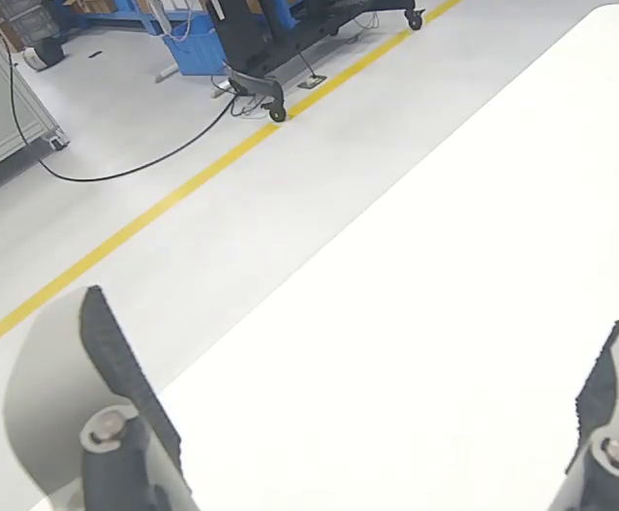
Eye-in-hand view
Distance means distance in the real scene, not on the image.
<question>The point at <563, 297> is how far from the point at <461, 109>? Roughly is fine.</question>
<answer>1.6 metres</answer>
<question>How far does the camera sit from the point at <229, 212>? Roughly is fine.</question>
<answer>1.7 metres</answer>
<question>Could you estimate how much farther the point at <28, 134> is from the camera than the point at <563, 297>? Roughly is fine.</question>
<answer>2.5 metres</answer>
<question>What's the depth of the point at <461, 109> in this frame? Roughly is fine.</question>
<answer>1.8 metres</answer>
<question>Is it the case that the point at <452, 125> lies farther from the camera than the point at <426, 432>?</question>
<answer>yes</answer>
